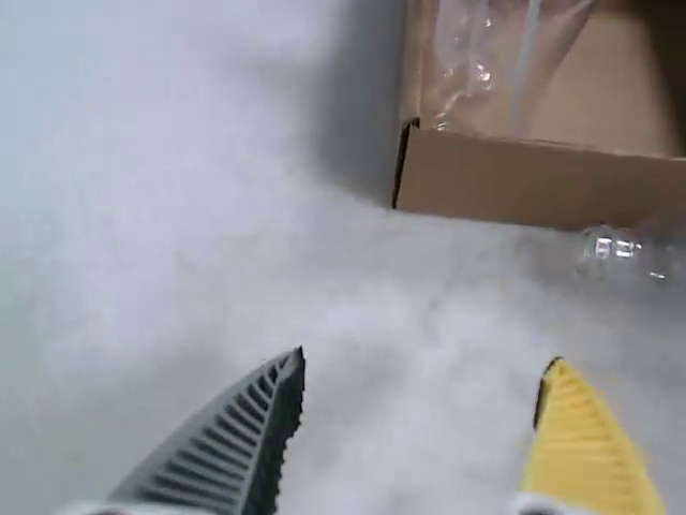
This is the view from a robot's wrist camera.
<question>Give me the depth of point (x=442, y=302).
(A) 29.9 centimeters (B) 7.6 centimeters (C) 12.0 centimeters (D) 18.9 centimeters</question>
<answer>(D)</answer>
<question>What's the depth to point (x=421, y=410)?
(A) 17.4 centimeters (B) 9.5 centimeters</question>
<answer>(A)</answer>
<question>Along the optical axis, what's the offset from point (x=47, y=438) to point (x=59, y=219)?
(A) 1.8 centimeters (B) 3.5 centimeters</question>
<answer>(B)</answer>
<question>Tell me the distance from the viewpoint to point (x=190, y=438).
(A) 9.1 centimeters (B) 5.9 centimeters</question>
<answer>(A)</answer>
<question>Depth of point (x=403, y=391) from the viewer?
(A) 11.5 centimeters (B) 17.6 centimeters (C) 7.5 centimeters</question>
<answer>(B)</answer>
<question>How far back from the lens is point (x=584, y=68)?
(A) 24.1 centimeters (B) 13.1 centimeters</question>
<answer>(A)</answer>
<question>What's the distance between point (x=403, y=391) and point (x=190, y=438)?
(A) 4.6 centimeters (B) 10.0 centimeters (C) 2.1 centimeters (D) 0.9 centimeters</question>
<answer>(B)</answer>
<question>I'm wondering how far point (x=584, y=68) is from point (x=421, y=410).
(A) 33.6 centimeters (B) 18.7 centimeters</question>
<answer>(B)</answer>
